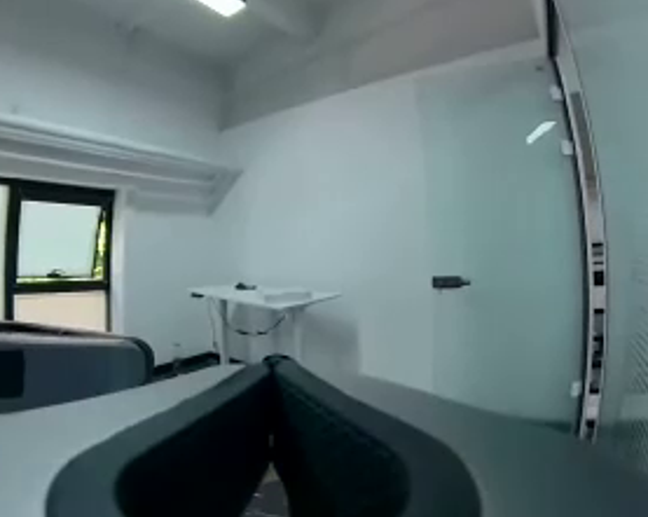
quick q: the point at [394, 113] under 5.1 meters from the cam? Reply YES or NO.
YES.
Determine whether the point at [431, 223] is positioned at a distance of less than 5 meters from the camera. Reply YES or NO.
YES.
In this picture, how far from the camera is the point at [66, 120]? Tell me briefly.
It's roughly 2.22 meters from the lens.
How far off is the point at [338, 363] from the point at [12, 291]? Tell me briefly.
approx 2.69 meters
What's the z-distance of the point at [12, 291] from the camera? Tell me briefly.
It's about 2.28 meters away.
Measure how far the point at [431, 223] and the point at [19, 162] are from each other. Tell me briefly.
They're about 3.08 meters apart.
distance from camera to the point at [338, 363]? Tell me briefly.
That's 2.78 meters.
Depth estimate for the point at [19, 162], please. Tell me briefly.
It's 2.09 meters away.
